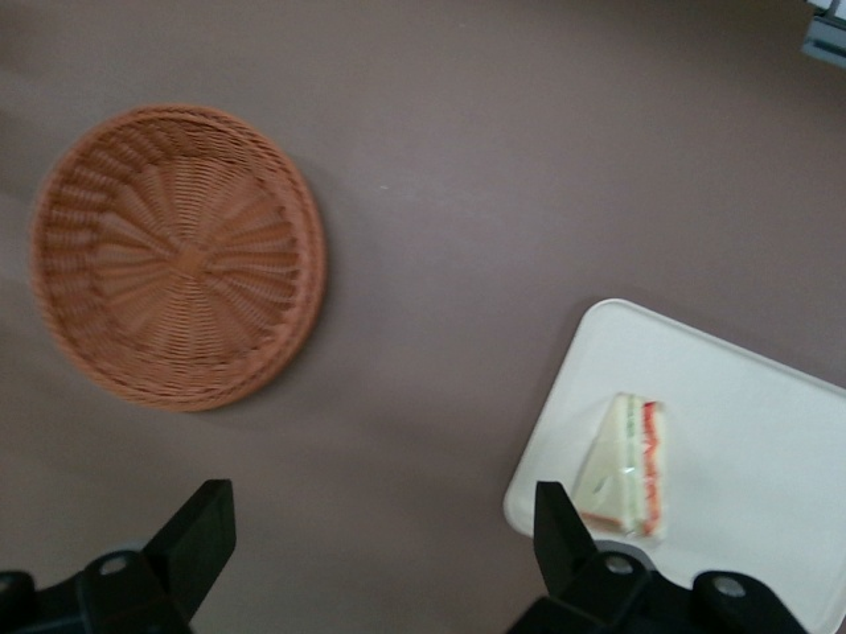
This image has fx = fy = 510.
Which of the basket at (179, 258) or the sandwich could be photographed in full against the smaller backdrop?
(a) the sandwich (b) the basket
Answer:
(a)
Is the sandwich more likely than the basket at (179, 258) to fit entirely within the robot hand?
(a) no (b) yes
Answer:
(b)
